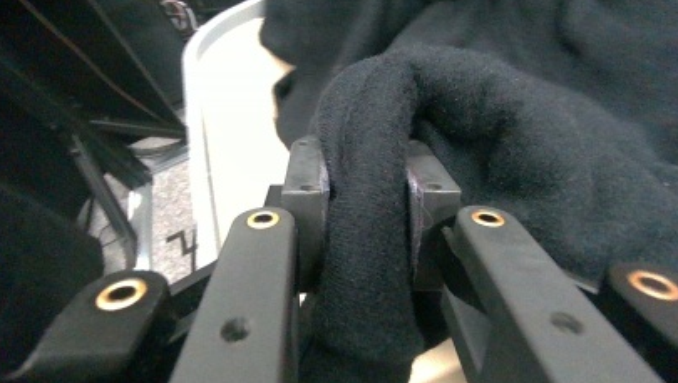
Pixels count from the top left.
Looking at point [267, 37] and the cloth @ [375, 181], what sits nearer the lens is the cloth @ [375, 181].
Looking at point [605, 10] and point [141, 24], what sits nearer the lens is point [605, 10].
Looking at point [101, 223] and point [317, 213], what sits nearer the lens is point [317, 213].
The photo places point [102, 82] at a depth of 109.5 centimetres.
